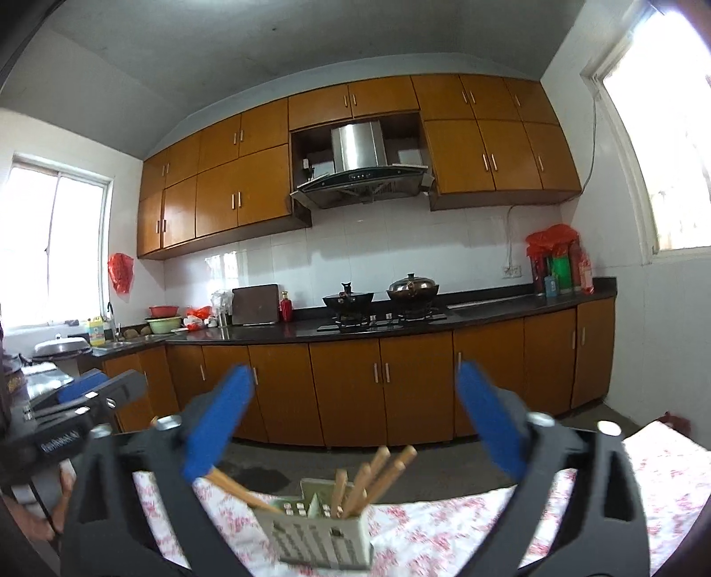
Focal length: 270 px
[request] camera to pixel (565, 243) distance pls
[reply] 4.7 ft.
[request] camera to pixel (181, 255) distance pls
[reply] 7.0 ft.
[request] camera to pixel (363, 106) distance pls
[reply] 5.0 ft.
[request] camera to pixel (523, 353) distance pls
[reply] 4.0 ft.
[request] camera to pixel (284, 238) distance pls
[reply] 6.6 ft.
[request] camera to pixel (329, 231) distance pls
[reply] 6.4 ft.
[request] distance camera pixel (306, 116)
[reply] 5.2 ft.
